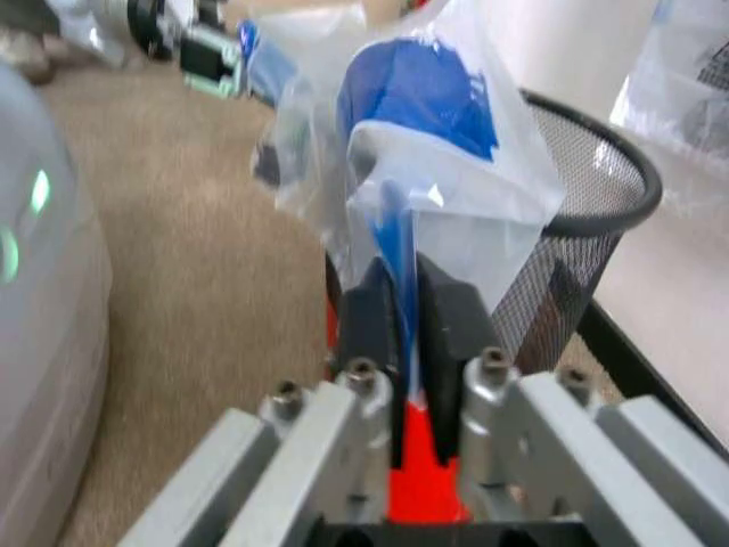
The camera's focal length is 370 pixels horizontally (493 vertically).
the surface at (220, 313) vs the surface at (43, 266) nearer camera: the surface at (43, 266)
depth reading for the surface at (673, 109): 38cm
nearer of the surface at (678, 342) and the surface at (533, 58): the surface at (678, 342)
real distance the surface at (673, 109) to the surface at (678, 342): 20cm
